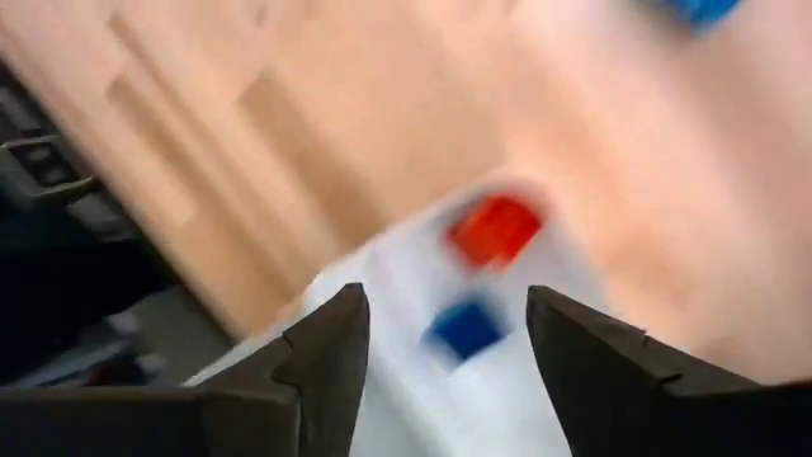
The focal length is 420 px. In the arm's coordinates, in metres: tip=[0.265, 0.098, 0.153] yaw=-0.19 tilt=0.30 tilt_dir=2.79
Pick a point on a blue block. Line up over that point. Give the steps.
Blue block: at (466, 328)
Spot straight below the gripper: (505, 191)
Offset right in the picture ≈ -0.019 m
Offset up in the picture ≈ -0.092 m
Picture right, in the arm's axes = (cos(yaw), sin(yaw)) = (cos(-0.19), sin(-0.19)) = (0.982, -0.189)
Picture up, in the arm's axes = (-sin(yaw), cos(yaw)) = (0.189, 0.982)
Move = offset right · picture right + offset up · picture up = -0.019 · (0.982, -0.189) + (-0.092) · (0.189, 0.982) = (-0.036, -0.087) m
New position = tip + move = (0.265, 0.098) + (-0.036, -0.087) = (0.229, 0.011) m
Length of the move = √((-0.036)² + (-0.087)²) = 0.094 m
Lined up before moving (within 0.02 m)? 0.094 ≥ 0.02, so no
